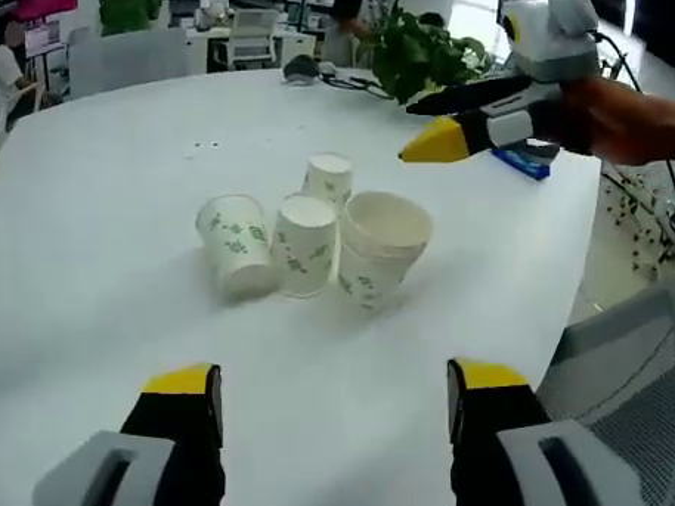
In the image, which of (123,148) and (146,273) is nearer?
(146,273)

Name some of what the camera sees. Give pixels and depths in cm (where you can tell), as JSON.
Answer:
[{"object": "leafy potted plant", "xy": [430, 53], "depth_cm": 64.0}, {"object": "mesh office chair", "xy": [634, 376]}, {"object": "upside-down cup", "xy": [307, 245], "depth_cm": 27.4}, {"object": "large white table", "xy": [115, 236], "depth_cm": 31.5}]

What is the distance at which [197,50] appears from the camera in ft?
6.751

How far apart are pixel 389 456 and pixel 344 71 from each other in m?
1.348

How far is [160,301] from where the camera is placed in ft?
0.887

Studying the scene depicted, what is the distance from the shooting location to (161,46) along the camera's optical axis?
758 millimetres

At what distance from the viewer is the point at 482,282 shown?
37.2cm

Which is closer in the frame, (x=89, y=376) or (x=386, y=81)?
(x=89, y=376)

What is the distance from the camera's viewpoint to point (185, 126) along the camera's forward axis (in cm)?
56.3

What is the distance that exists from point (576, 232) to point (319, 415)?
629 mm

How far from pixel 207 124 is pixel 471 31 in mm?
5962

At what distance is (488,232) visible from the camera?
459 millimetres

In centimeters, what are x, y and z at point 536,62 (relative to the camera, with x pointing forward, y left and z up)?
(16.2, -14.9, 13.4)

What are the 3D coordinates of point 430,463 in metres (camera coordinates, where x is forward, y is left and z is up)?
(0.204, -0.076, -0.175)

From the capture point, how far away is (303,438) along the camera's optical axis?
0.690ft

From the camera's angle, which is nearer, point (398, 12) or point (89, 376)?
point (89, 376)

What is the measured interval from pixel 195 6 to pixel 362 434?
17.048ft

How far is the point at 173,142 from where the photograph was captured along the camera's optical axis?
1.657 feet
